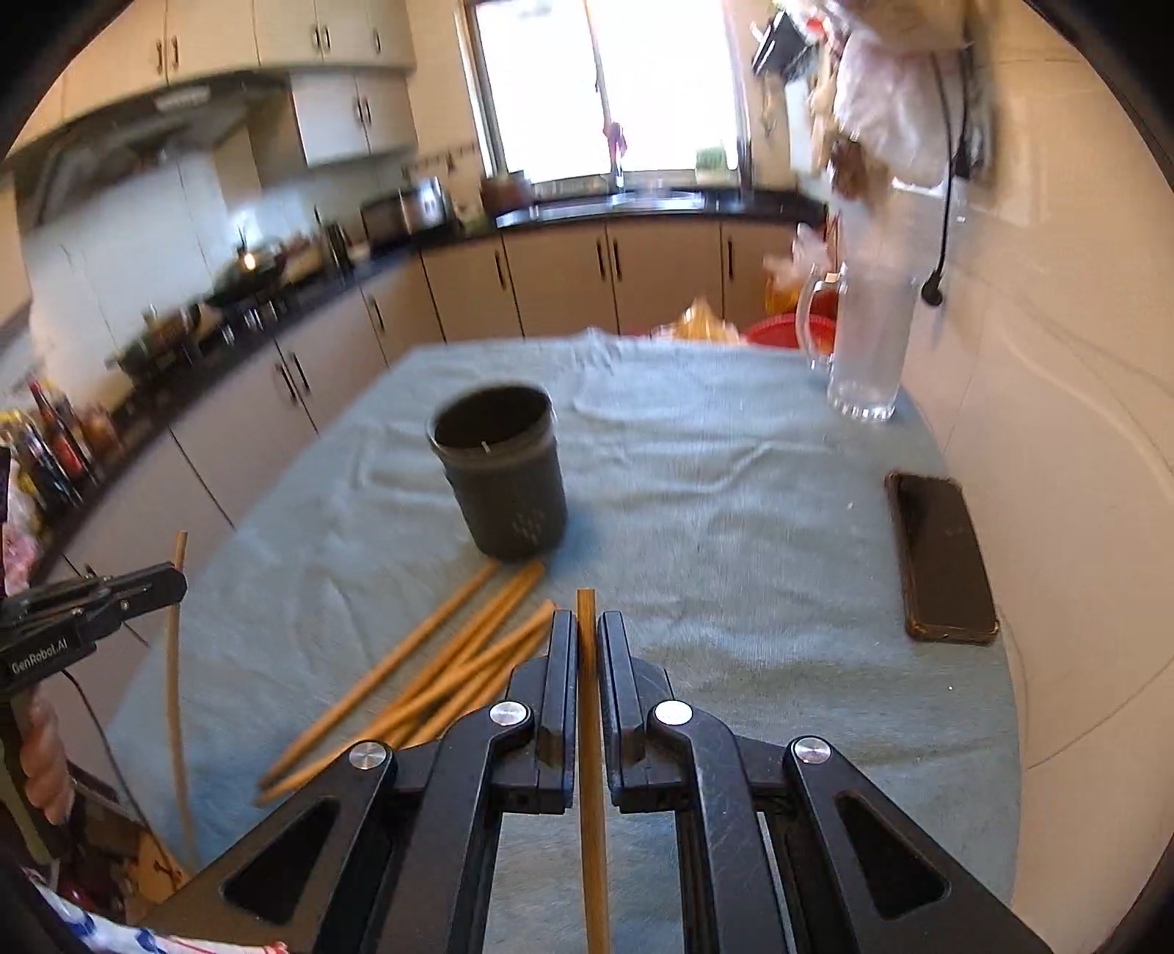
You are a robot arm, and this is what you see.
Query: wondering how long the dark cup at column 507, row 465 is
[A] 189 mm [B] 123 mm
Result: B
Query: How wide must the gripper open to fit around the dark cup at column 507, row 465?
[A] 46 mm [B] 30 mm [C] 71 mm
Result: C
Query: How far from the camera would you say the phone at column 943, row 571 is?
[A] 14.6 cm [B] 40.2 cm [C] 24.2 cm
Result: C
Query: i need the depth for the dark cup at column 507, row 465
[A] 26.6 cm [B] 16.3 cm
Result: A
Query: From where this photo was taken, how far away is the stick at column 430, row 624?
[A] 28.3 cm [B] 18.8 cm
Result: A
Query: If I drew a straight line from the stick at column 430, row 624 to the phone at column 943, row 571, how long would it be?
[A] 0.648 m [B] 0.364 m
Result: B
